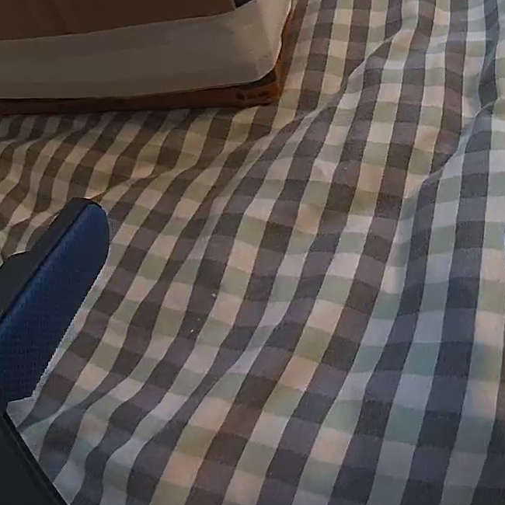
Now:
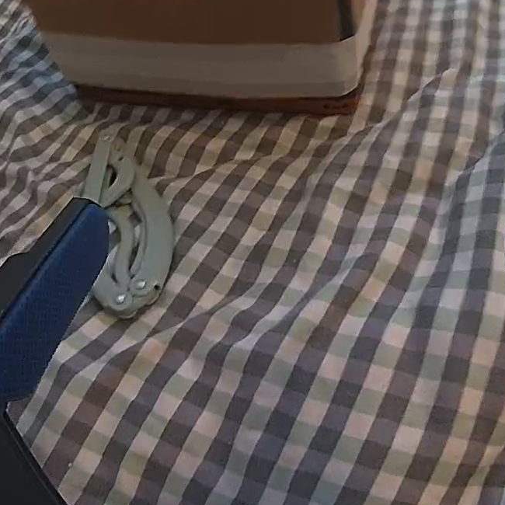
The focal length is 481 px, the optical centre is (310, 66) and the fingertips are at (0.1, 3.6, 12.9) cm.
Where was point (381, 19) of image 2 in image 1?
out of view
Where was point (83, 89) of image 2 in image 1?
out of view
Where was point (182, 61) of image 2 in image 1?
[51, 59]
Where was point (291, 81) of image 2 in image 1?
[186, 68]
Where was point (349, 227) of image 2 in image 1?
[266, 274]
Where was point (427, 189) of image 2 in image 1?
[377, 208]
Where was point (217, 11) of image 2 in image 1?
out of view
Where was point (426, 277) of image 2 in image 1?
[377, 350]
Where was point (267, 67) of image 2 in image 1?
[151, 54]
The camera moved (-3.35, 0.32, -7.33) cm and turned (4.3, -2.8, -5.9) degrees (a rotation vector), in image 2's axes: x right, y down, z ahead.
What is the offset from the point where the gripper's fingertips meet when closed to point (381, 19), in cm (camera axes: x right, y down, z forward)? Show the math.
Same point in image 1: out of view, so can't triangulate
Estimated depth ≈ 35.1 cm
Right of the camera = (x − centre x) × depth ÷ focal length = (381 − 310) × 35.1 ÷ 481 = 5.2 cm
Down from the camera = (y − centre y) × depth ÷ focal length = (19 − 66) × 35.1 ÷ 481 = -3.4 cm
Offset = (right, down, depth) − fingertips = (5.2, -3.4, 35.1) − (0.1, 3.6, 12.9) = (5.1, -7.0, 22.2) cm
Is that point where the fingertips would close? no
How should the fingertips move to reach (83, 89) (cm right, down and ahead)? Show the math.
Same point in image 1: out of view, so can't triangulate
Estimated depth ≈ 32.2 cm
Right of the camera ≈ -16.5 cm
Down from the camera ≈ 1.7 cm
Offset = (right, down, depth) − fingertips = (-16.5, 1.7, 32.2) − (0.1, 3.6, 12.9) = (-16.6, -1.9, 19.3) cm
Is that point where the fingertips would close? no
